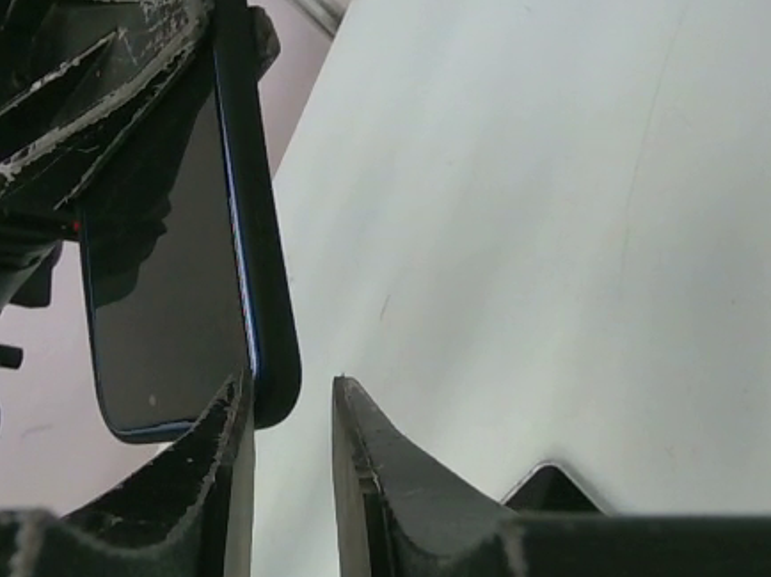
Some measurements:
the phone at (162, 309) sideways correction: Left: 3.4 cm
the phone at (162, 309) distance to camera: 17.4 cm
